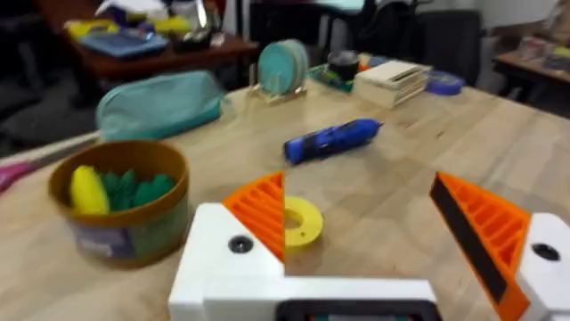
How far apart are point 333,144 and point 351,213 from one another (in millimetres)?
151

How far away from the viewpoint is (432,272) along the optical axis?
0.391 metres

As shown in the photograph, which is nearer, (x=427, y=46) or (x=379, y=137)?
(x=379, y=137)

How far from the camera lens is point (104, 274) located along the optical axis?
36.4 centimetres

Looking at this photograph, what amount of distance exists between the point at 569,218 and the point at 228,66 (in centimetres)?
228.9

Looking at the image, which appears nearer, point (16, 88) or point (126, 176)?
point (126, 176)

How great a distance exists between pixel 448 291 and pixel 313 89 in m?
0.583

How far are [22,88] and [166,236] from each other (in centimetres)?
266.0

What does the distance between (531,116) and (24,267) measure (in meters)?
0.989

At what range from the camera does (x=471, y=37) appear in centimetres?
148.8

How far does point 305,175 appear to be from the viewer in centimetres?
53.2

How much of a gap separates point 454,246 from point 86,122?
230.6 cm

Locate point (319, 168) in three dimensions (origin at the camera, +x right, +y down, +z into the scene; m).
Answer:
(0.062, 0.009, 0.548)

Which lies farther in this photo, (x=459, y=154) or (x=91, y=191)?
(x=459, y=154)

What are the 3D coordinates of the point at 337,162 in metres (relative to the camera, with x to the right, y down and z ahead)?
(0.095, -0.002, 0.568)

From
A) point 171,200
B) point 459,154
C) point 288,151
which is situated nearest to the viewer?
point 171,200

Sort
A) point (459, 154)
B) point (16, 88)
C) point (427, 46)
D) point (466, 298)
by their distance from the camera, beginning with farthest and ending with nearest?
1. point (16, 88)
2. point (427, 46)
3. point (459, 154)
4. point (466, 298)

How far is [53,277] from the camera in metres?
0.360

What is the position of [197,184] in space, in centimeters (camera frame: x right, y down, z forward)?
(-13.1, 3.1, 49.9)

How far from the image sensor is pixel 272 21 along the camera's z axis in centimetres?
232.1

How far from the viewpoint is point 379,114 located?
0.732 metres

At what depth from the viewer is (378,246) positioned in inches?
16.48

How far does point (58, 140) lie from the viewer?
194.1 cm
